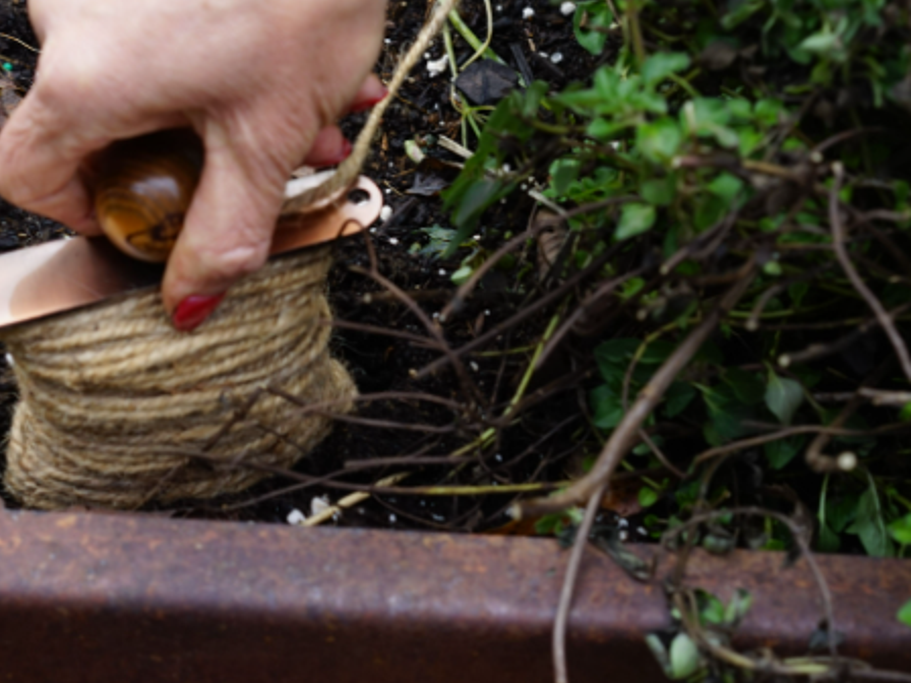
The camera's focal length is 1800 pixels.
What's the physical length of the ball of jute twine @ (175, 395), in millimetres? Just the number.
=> 99
